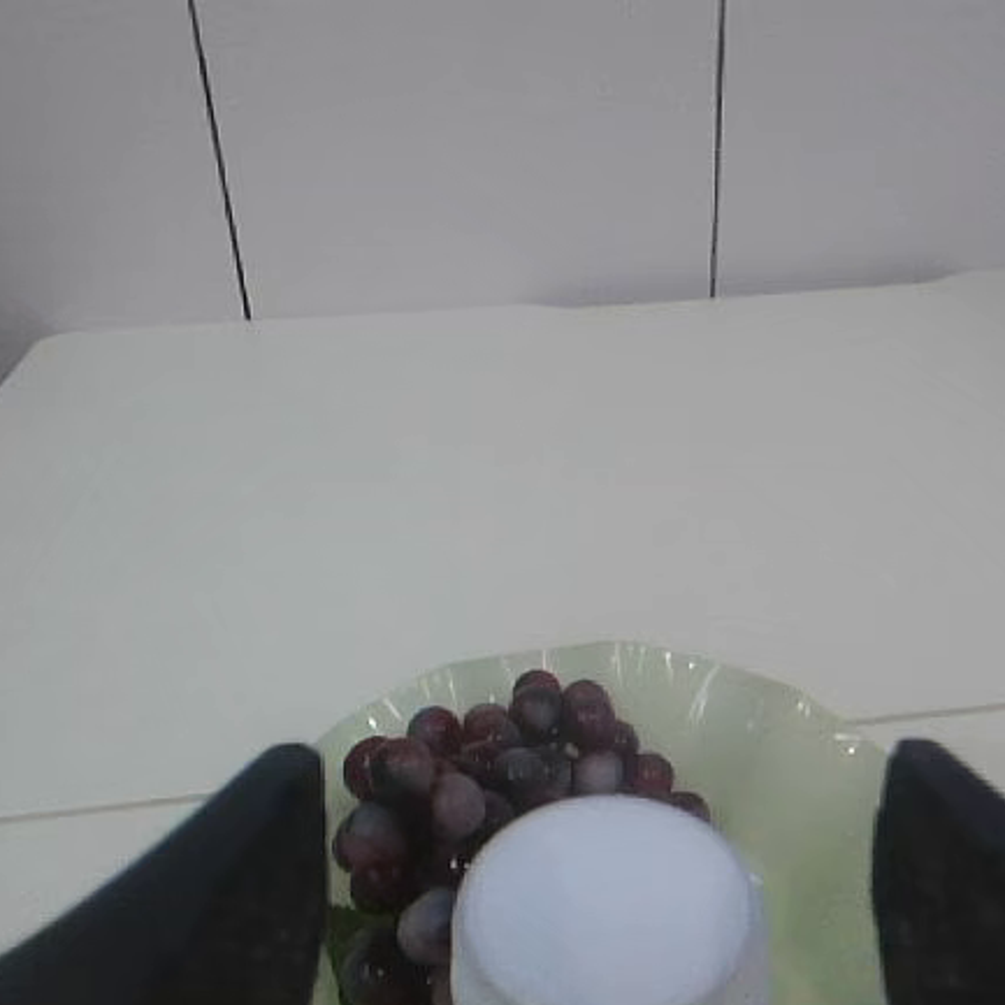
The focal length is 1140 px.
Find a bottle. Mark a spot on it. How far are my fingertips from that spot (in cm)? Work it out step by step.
Where the fingertips would meet: pixel (599, 819), depth ≈ 12.0 cm
Bottle: pixel (611, 938), depth ≈ 14.0 cm
Ahead = object depth − fingertip depth = 14.0 − 12.0 = 2.0 cm
Right of the fingertips ≈ 0.2 cm
Down from the fingertips ≈ 1.9 cm
Distance = √(ahead² + right² + down²) = √(2.0² + 0.2² + 1.9²) = 2.8 cm
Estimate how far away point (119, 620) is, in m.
0.57
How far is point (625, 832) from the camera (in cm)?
15.4
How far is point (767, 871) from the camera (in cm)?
39.6
